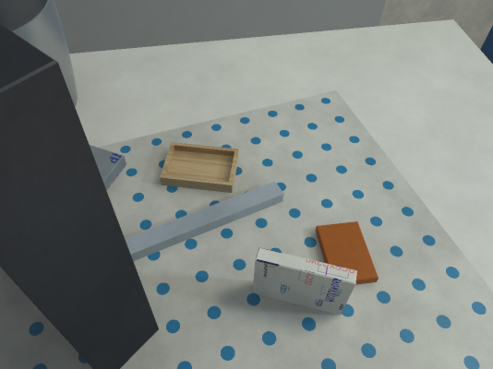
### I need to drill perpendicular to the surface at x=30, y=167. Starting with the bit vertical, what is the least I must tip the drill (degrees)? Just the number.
90

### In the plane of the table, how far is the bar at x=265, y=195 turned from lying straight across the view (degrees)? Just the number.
27

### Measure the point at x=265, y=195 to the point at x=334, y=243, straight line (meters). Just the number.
0.08

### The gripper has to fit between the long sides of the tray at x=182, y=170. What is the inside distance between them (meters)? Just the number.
0.04

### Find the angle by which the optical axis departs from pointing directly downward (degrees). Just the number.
39

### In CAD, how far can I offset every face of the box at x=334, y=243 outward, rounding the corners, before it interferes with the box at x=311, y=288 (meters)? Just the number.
0.01

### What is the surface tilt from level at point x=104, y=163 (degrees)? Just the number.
0

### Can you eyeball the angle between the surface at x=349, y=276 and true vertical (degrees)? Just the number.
89

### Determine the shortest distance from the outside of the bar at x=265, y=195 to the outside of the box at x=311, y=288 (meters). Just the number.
0.06

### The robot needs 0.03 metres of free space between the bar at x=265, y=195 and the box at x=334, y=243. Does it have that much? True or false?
true

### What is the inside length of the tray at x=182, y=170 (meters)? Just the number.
0.06

